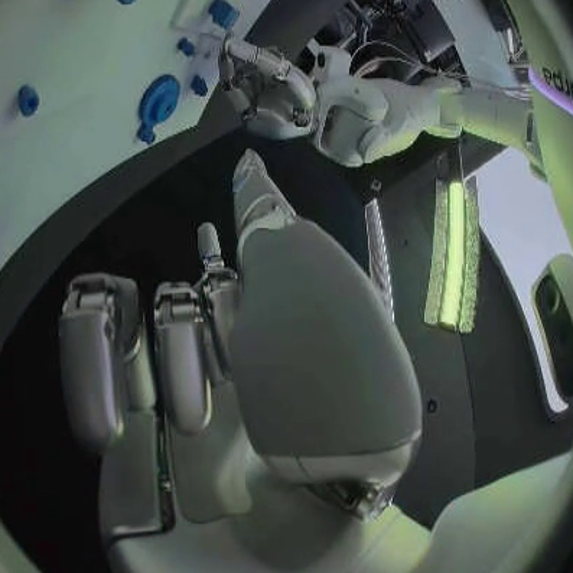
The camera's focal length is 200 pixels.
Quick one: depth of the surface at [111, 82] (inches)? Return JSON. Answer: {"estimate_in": 3.5}
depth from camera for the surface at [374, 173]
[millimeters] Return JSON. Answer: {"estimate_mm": 2137}
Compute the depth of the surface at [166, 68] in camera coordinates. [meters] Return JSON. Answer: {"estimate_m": 0.137}
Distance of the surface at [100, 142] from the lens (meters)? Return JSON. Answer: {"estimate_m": 0.122}
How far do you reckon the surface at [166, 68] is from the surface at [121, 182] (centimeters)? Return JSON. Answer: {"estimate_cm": 17.6}
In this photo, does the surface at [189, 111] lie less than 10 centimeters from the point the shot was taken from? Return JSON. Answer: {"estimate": false}
